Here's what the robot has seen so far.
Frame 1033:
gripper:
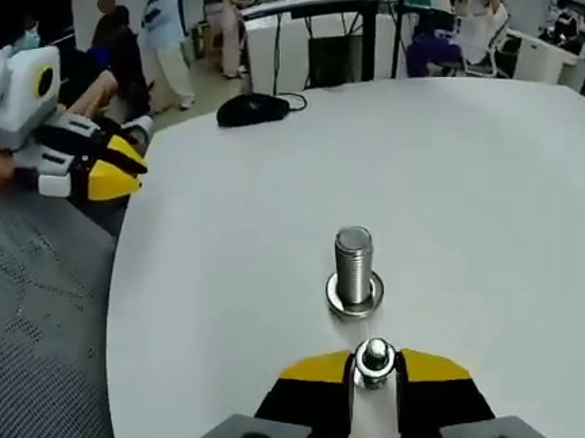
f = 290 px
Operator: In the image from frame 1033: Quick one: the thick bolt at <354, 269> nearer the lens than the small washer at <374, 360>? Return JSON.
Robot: {"value": false}
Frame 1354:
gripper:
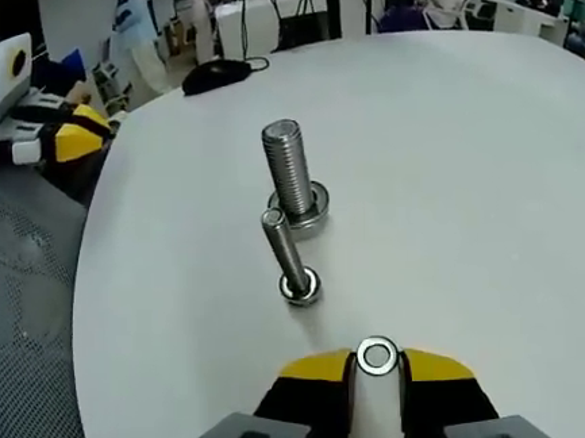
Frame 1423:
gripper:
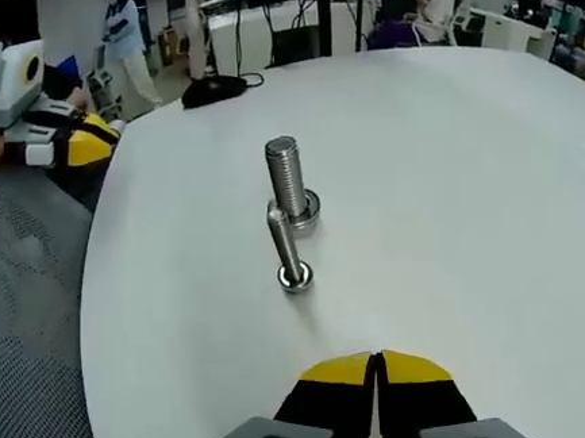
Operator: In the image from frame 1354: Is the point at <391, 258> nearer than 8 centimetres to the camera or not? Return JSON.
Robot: {"value": false}
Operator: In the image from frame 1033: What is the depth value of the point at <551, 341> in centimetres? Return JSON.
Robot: {"value_cm": 12.0}
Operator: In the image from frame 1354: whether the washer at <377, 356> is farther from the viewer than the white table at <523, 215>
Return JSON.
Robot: {"value": false}
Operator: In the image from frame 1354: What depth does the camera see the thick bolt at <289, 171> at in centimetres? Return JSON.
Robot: {"value_cm": 13.9}
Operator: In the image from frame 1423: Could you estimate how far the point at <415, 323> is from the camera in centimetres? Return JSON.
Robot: {"value_cm": 13.6}
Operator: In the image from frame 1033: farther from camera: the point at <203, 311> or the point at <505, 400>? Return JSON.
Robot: {"value": "point at <203, 311>"}
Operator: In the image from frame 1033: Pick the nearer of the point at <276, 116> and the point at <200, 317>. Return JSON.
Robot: {"value": "point at <200, 317>"}
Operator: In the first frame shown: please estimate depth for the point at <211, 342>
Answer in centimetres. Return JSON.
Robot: {"value_cm": 17.7}
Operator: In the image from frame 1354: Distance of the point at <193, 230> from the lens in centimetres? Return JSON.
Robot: {"value_cm": 19.4}
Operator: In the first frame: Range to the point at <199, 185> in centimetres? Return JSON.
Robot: {"value_cm": 31.0}
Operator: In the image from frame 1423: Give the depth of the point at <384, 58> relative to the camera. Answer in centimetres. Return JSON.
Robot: {"value_cm": 47.4}
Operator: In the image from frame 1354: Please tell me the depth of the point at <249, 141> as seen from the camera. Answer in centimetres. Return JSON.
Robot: {"value_cm": 25.5}
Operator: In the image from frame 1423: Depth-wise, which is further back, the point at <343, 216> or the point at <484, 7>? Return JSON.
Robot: {"value": "point at <484, 7>"}
